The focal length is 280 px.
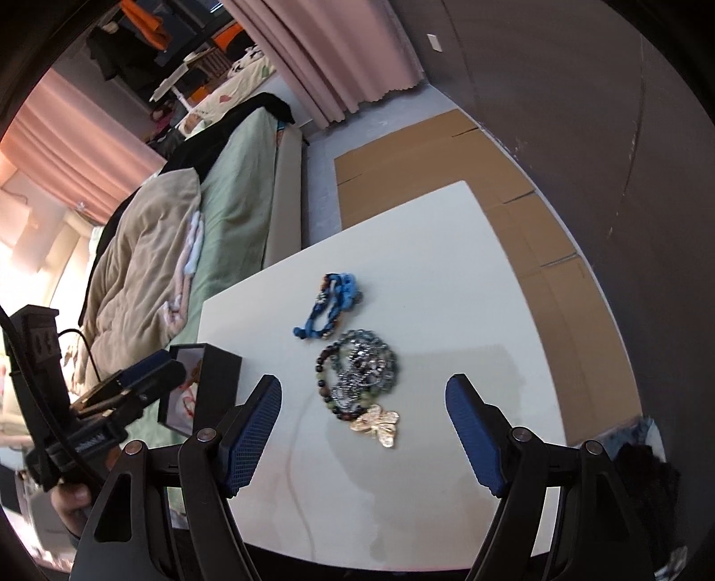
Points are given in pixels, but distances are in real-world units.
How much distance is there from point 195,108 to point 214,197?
1.238 metres

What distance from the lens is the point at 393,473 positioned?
7.68 inches

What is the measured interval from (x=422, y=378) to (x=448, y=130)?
1.169 m

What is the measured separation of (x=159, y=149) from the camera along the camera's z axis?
128.9 centimetres

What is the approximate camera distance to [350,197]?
41.62 inches

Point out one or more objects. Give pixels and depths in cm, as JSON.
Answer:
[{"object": "box", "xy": [210, 380], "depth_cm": 27.7}, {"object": "gold flower ornament", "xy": [380, 425], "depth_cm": 21.7}]

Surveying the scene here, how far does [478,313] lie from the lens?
21.5cm

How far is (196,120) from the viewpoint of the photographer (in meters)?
1.194

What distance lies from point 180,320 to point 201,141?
958 mm

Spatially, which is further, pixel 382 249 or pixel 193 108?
pixel 193 108

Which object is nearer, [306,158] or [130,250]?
[130,250]

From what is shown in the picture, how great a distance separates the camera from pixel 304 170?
52.47 inches

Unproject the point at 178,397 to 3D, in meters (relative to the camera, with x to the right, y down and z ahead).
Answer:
(-0.258, 0.127, 0.312)

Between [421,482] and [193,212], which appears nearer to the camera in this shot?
[421,482]

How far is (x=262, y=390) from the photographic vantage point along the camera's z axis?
0.099 m

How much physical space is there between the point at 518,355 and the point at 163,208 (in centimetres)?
82.1

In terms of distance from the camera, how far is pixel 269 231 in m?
0.739

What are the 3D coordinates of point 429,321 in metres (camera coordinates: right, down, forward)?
(0.059, 0.012, 0.235)
